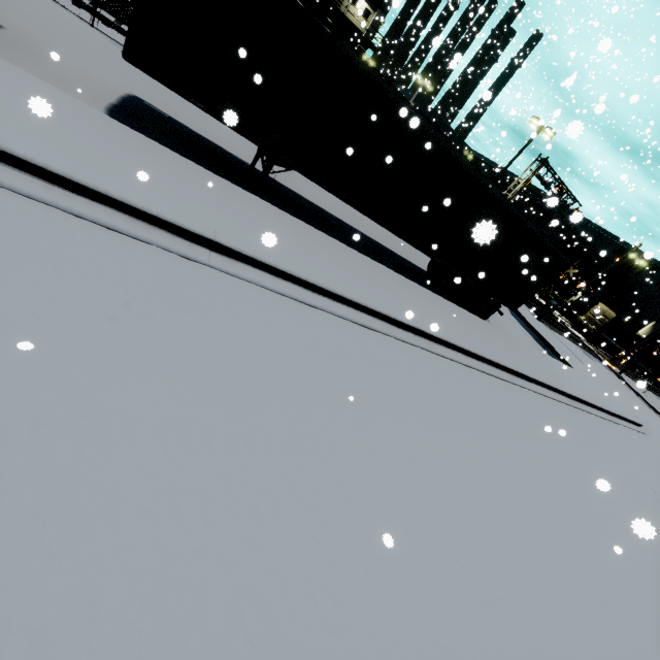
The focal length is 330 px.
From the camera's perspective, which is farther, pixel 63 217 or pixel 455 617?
pixel 63 217

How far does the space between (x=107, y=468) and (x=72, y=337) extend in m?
1.31

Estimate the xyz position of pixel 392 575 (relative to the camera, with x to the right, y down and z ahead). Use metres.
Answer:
(0.61, 2.41, 3.24)

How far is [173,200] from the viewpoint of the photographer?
532 centimetres

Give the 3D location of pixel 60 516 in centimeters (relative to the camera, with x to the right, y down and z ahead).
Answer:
(-175, 121, 214)

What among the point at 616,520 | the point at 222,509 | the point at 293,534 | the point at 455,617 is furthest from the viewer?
the point at 616,520

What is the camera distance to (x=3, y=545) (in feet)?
6.30

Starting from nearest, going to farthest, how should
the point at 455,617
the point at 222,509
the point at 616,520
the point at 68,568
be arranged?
the point at 68,568
the point at 222,509
the point at 455,617
the point at 616,520

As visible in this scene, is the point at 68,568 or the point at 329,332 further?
the point at 329,332

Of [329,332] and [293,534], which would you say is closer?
[293,534]

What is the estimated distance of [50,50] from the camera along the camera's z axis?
25.7 feet

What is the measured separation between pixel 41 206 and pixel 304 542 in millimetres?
4740

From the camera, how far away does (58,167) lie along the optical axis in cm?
413

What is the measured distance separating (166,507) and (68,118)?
6.11 m

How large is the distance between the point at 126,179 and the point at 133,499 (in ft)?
14.9

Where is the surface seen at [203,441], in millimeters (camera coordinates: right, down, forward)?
(-1174, 1040, 3066)

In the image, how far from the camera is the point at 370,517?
357 cm

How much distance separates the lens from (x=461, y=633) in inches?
128

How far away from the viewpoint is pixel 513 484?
5.88 metres

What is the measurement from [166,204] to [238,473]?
4.19 meters

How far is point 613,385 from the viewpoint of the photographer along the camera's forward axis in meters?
25.9

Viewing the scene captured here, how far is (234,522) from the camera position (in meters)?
2.73

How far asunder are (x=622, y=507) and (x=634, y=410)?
782 inches
